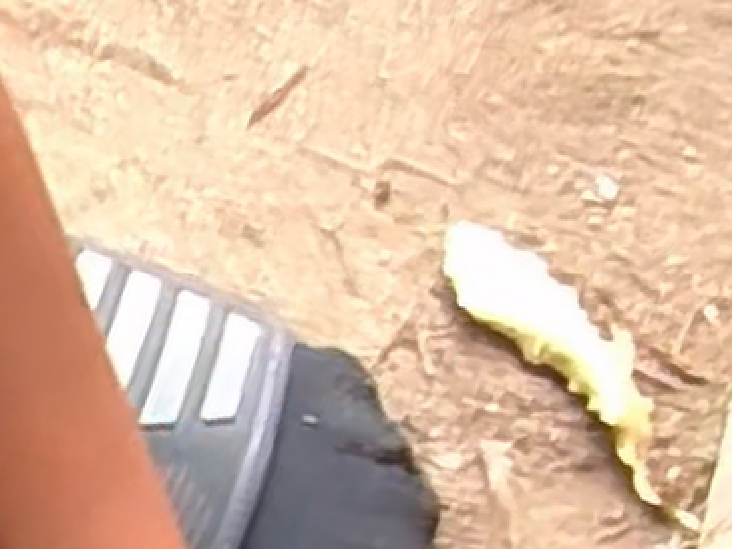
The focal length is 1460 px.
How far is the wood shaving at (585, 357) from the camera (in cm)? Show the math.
Opposite edges: (441, 245), (698, 520)
Physical size ≈ 12.2 cm
Apparent size = sqrt((698 - 441)^2 + (520 - 245)^2) = 376 px
Depth = focal length * physical size / apparent size = 1460 * 12.2 / 376 = 47.4 cm
